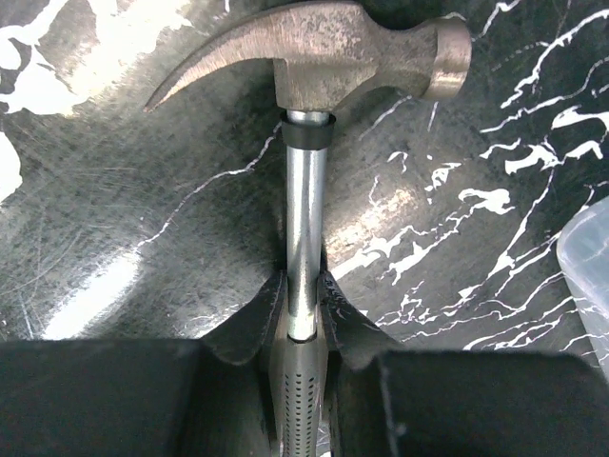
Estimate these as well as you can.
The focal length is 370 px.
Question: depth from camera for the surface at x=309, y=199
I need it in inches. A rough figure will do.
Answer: 5 in.

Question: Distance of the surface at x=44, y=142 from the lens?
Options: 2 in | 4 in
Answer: 4 in

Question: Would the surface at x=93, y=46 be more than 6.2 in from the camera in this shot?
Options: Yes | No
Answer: No

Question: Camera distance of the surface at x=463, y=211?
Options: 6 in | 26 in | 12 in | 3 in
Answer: 6 in

